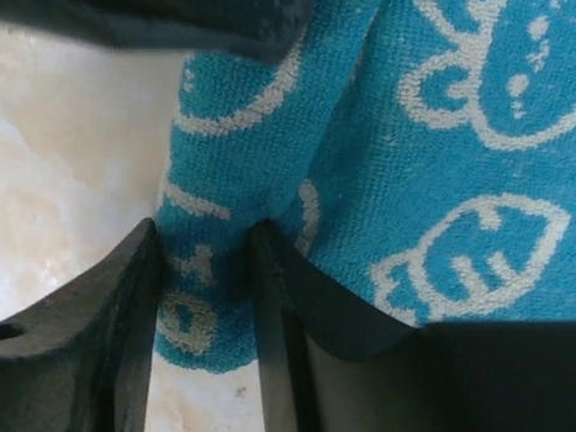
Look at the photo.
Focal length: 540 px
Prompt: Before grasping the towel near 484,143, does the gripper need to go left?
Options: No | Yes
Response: No

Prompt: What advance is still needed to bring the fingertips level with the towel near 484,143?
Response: 0.011 metres

